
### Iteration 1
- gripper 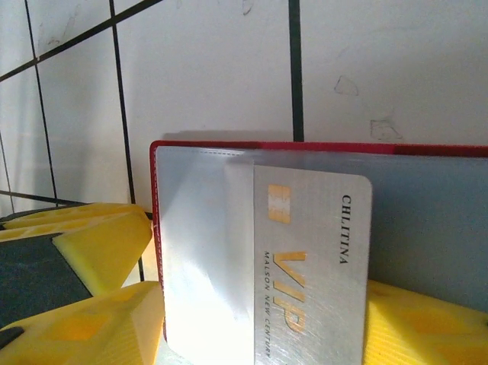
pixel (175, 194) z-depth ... 0.12 metres.

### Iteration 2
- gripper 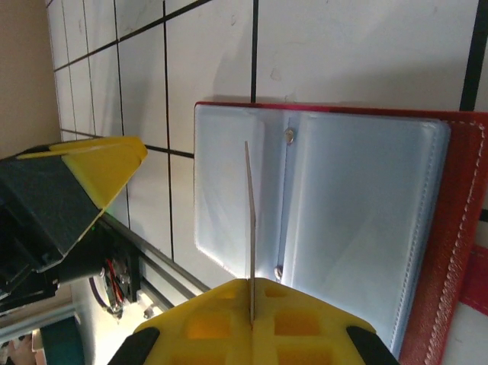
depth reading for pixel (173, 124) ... 0.24 metres.

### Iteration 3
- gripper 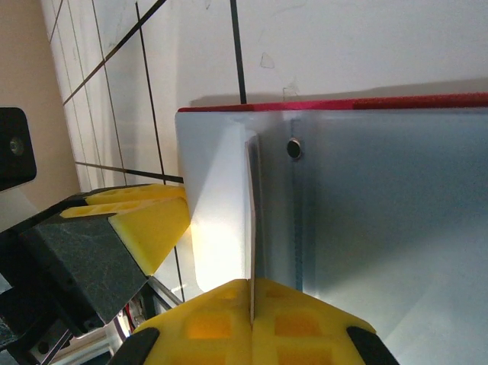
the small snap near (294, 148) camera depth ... 0.10 metres.

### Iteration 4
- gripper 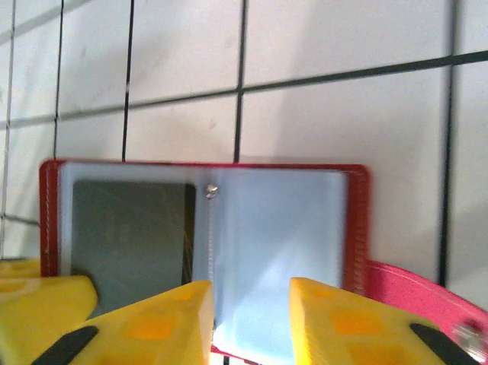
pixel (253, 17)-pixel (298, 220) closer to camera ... Pixel (298, 220).
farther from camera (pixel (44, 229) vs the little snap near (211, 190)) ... The little snap near (211, 190).
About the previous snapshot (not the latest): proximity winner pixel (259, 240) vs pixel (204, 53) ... Pixel (259, 240).
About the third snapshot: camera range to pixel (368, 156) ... 0.08 metres.
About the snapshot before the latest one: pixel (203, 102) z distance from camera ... 0.15 metres.
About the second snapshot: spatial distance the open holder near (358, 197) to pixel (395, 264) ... 0.03 metres.
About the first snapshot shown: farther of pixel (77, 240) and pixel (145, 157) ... Pixel (145, 157).
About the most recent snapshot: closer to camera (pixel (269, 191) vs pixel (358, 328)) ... Pixel (358, 328).
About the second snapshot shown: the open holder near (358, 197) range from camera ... 0.12 metres.
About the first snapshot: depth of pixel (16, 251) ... 0.11 metres.
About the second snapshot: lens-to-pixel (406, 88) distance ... 0.11 metres.
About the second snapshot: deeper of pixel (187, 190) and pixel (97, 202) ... Pixel (187, 190).
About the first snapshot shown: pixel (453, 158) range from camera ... 0.07 metres.
